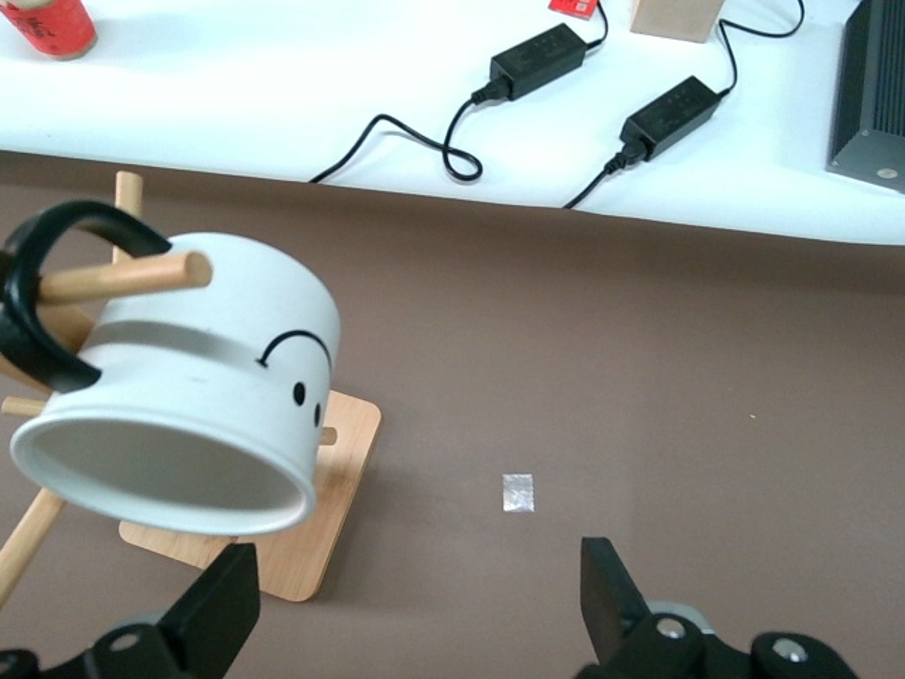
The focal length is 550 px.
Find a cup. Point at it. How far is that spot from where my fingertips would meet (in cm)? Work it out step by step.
Where the fingertips would meet: pixel (422, 552), depth ≈ 16.4 cm
Cup: pixel (180, 423), depth ≈ 15.9 cm
Ahead = object depth - fingertip depth = 15.9 - 16.4 = -0.5 cm
Right of the fingertips ≈ -7.1 cm
Down from the fingertips ≈ -3.9 cm
Distance = sqrt(ahead^2 + right^2 + down^2) = sqrt((-0.5)^2 + (-7.1)^2 + (-3.9)^2) = 8.1 cm
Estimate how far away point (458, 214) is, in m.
0.548
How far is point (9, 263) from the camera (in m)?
0.150
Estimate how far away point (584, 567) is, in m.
0.142
